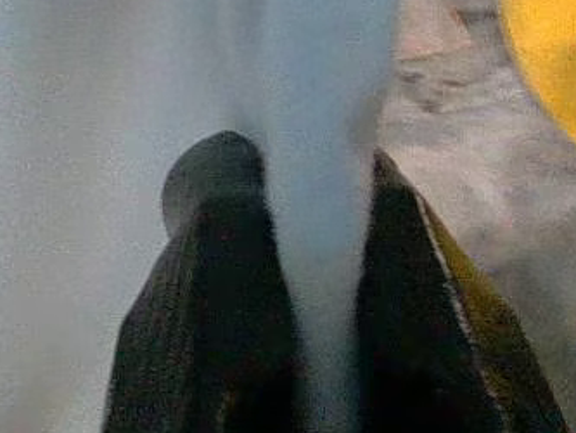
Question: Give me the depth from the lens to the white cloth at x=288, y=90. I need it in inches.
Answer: approximately 2.6 inches

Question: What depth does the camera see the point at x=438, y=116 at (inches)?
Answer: approximately 35.9 inches

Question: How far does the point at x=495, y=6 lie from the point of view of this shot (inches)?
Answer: approximately 39.3 inches

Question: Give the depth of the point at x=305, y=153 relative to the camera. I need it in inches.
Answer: approximately 2.5 inches

